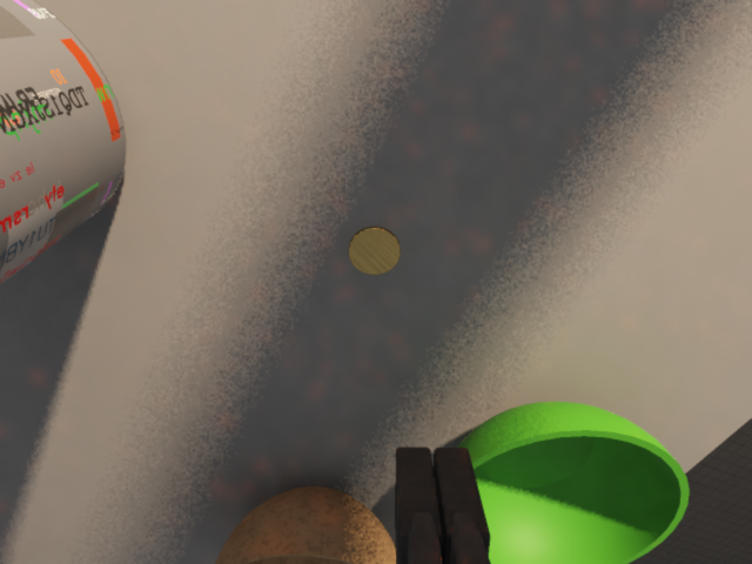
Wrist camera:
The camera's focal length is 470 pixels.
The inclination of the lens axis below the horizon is 59°.
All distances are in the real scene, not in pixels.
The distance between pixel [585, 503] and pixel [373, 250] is 6 inches.
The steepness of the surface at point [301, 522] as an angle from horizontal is 81°.
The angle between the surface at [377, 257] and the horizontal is 0°.
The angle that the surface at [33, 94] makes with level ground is 90°.
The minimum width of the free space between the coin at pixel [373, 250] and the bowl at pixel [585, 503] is 3 inches.
